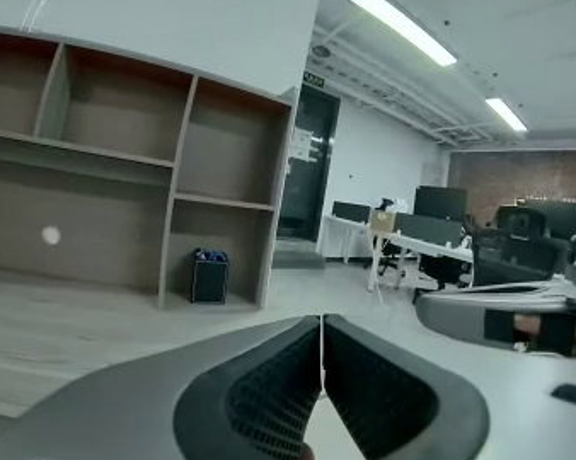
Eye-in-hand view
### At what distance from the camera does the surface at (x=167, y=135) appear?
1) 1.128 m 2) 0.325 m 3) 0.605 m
3)

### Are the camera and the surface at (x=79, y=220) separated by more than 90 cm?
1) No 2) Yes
1)

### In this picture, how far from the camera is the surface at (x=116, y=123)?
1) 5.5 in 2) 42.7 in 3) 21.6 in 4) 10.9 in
3)

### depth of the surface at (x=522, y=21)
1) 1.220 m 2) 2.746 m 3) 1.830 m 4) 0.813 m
1)

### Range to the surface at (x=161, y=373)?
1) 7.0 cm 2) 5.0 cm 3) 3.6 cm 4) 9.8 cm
1)

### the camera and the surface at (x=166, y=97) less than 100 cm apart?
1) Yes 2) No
1)

